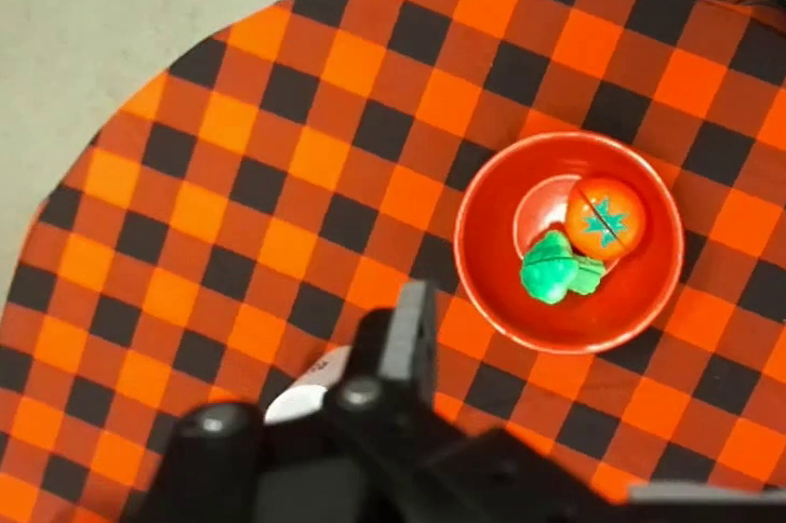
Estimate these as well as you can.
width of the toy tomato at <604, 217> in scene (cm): 5.7
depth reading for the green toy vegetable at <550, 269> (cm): 57.9
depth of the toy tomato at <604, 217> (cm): 57.1
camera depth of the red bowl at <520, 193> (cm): 61.2
